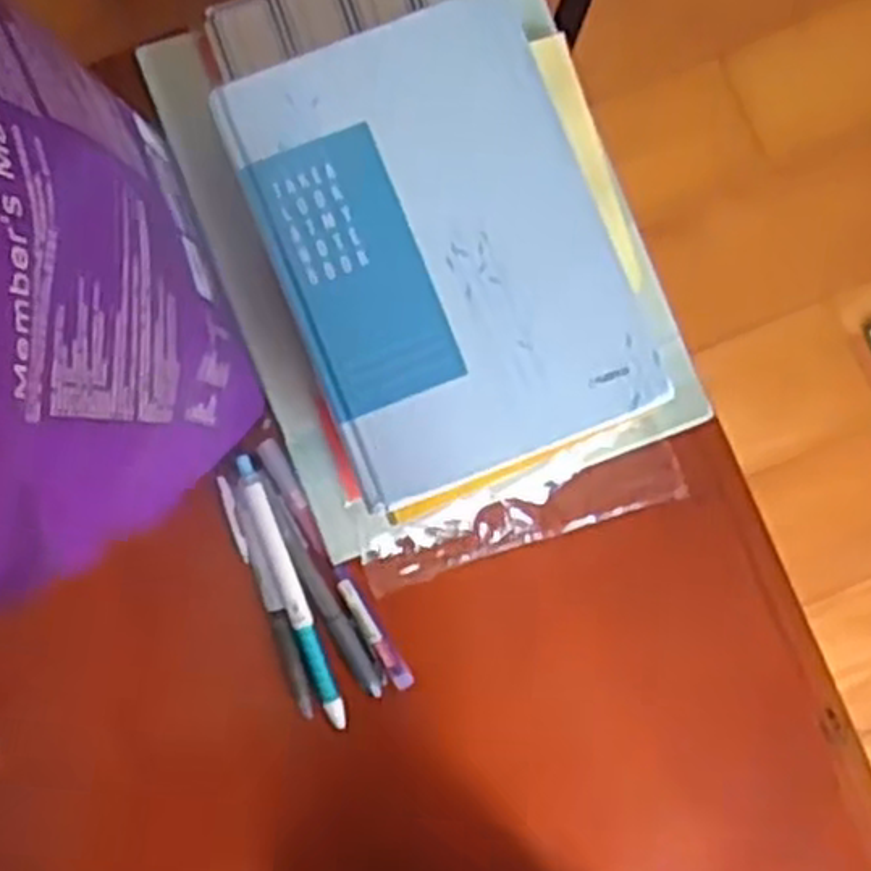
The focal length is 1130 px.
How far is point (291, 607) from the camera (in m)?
0.55
